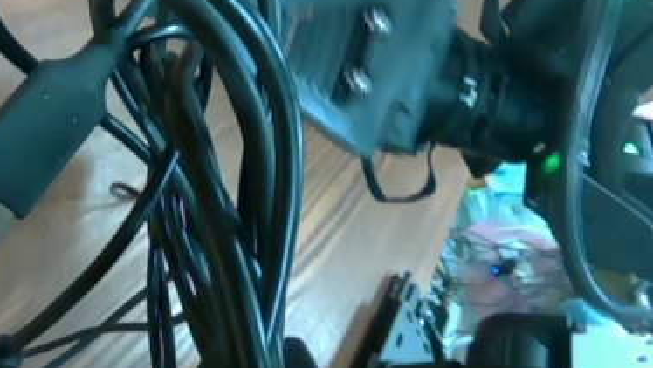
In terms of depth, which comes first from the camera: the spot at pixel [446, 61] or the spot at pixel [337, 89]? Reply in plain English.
The spot at pixel [337, 89] is nearer the lens.
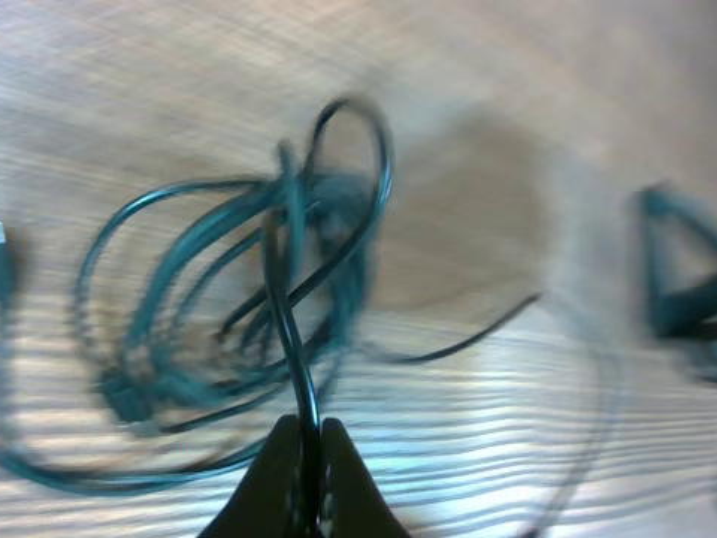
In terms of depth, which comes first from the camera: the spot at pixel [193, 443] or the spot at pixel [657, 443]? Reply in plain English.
The spot at pixel [193, 443] is nearer the lens.
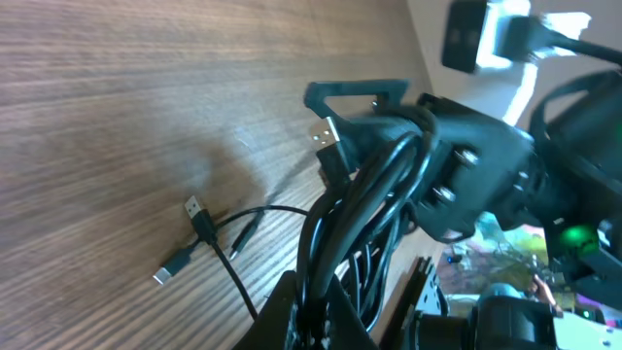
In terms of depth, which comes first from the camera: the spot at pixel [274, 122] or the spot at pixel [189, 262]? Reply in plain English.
The spot at pixel [189, 262] is nearer the lens.
